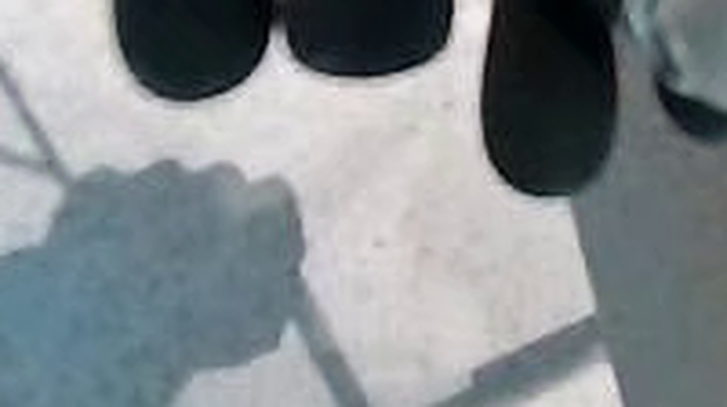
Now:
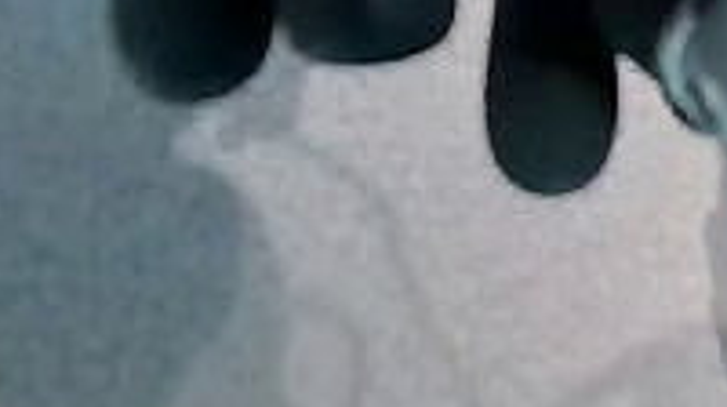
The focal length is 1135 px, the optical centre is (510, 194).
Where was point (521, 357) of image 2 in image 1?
out of view
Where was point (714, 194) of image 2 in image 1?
out of view
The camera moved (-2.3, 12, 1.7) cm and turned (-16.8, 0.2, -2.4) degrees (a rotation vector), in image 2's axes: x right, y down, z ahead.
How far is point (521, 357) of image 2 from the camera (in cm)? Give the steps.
Match in image 1: out of view, so can't triangulate
Depth by eye: about 53.6 cm
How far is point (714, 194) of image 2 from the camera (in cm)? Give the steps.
Match in image 1: out of view, so can't triangulate
Depth by eye: about 56.8 cm
